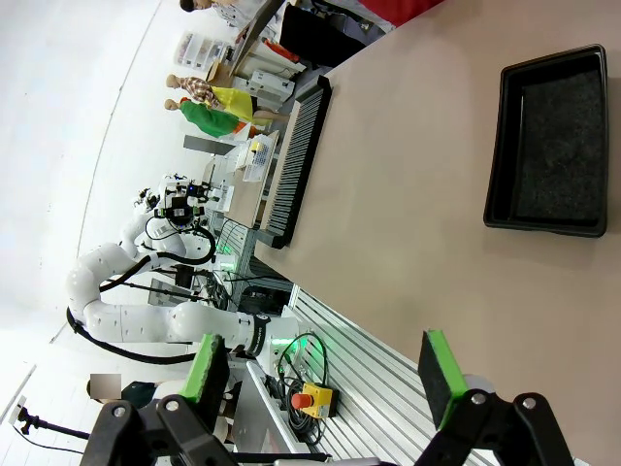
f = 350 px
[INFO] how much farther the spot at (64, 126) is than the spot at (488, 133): 143 inches.
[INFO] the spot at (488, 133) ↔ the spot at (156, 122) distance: 204 inches.
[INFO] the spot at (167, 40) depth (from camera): 171 inches.
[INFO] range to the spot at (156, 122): 181 inches.
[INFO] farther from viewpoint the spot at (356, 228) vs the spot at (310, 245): The spot at (310, 245).
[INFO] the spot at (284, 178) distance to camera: 39 inches.
